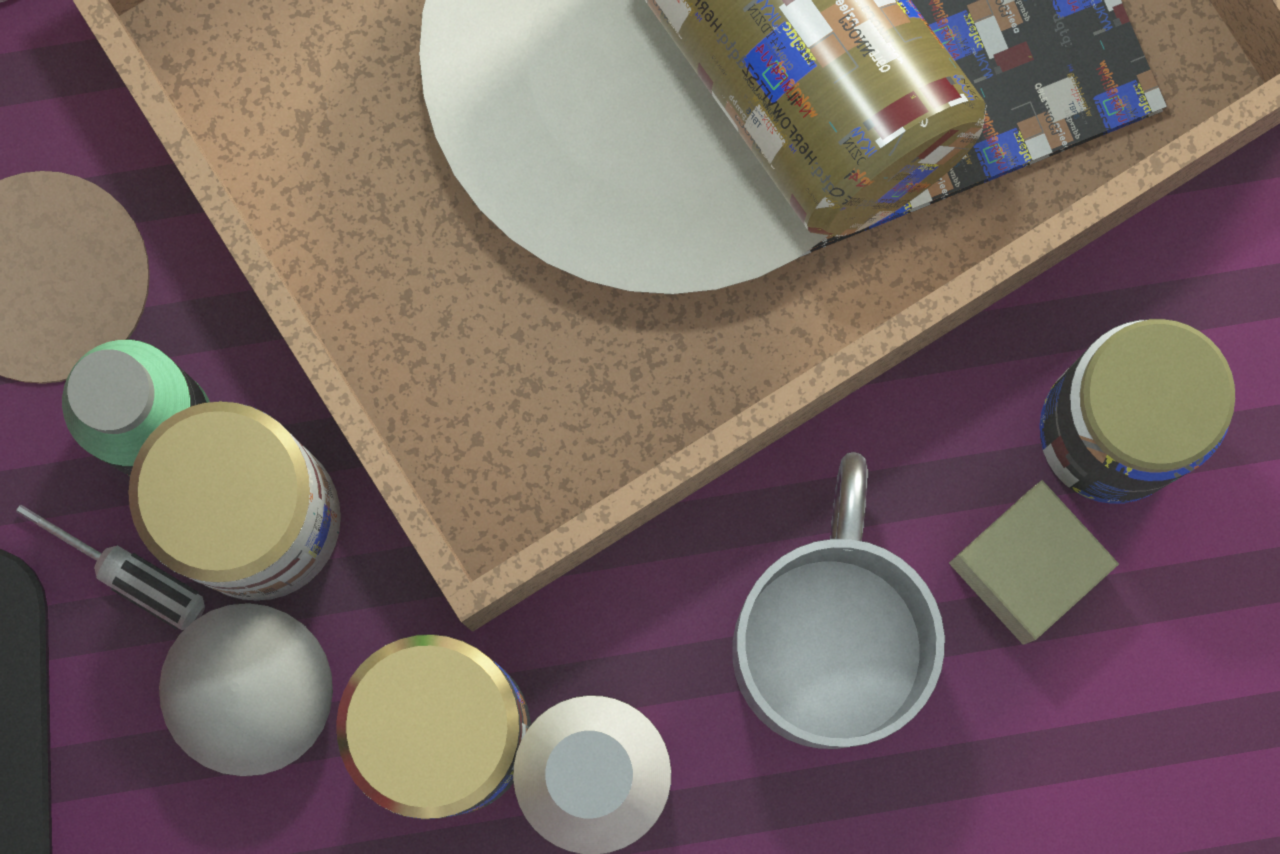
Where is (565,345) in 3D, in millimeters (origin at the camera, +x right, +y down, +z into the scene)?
(-30, -33, 1276)

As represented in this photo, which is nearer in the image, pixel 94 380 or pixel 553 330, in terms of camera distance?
pixel 94 380

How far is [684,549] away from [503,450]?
8.3 cm

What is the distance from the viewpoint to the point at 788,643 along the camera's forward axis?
4.138 feet

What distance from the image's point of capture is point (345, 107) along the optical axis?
1287 millimetres

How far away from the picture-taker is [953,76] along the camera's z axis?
119.0cm

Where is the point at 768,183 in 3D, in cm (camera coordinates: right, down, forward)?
(5.1, -9.7, 126.4)

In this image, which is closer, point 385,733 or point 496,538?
point 385,733

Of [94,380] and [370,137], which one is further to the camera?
[370,137]

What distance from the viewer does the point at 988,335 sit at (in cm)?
127.9

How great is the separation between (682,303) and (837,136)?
5.13 inches

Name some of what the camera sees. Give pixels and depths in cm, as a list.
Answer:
- cube [1033,563]: 122.4 cm
- screwdriver [136,579]: 125.3 cm

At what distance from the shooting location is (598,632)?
49.85 inches

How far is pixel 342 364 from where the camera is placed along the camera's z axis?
1276mm

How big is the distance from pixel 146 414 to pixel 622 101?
23.7cm

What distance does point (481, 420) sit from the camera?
1.273 metres

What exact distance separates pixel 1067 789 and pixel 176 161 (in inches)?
16.82

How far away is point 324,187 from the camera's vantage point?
128.4cm
